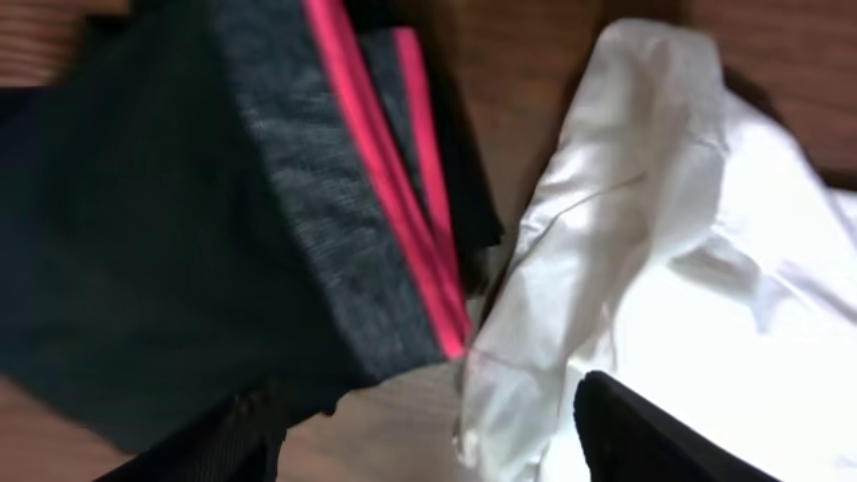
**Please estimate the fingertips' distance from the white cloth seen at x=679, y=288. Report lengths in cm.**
12.7cm.

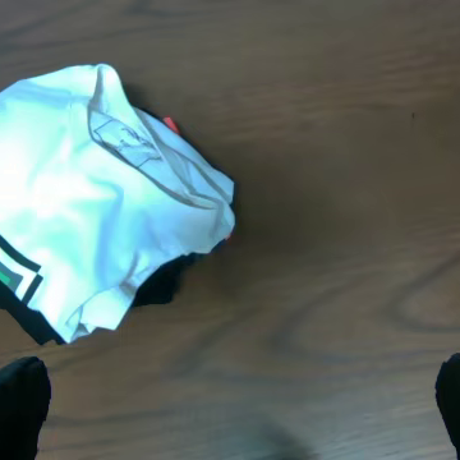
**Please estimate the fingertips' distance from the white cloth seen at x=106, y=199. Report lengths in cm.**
25.6cm.

